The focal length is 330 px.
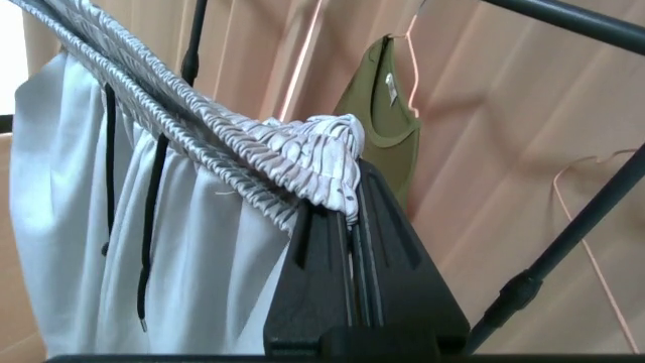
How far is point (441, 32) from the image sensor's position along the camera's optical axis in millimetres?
539

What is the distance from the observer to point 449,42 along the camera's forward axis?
0.542 metres

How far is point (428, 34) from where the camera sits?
0.546m

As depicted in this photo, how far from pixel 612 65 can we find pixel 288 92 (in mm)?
536

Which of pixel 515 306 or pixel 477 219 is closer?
pixel 515 306

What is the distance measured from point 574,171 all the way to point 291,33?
563 mm

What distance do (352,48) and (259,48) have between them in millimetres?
200

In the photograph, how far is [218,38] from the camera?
0.711 meters

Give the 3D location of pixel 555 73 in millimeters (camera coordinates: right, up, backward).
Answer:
(360, 169, -498)

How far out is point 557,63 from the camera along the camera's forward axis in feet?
1.615

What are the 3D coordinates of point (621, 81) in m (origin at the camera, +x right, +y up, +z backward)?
(0.433, 0.148, -0.468)

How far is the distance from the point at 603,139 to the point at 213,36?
2.475ft

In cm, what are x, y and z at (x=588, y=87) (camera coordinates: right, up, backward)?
(40.0, 14.4, -48.6)

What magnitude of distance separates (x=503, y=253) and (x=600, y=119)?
0.282m

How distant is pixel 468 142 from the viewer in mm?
590

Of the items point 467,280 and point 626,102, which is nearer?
point 626,102

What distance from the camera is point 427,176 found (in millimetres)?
642

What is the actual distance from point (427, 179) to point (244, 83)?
0.437 m

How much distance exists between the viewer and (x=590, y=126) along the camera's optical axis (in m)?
0.504

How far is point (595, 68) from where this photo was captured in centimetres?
47.4
